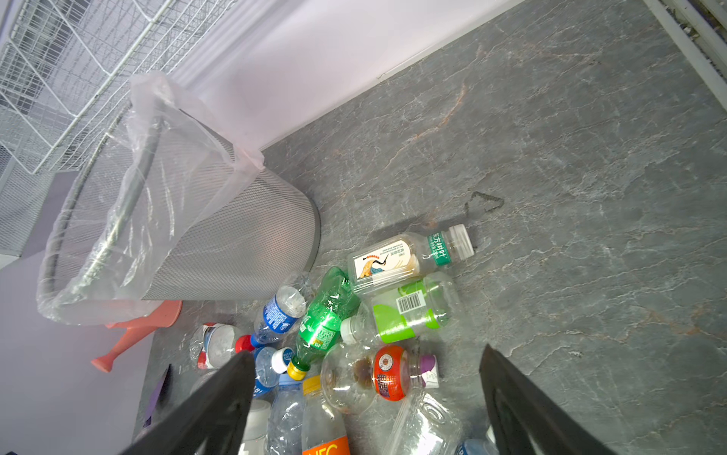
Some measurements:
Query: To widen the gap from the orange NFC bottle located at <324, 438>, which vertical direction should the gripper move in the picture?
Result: up
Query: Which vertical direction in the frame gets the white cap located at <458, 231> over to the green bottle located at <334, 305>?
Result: down
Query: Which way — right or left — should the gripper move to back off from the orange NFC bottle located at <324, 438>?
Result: right
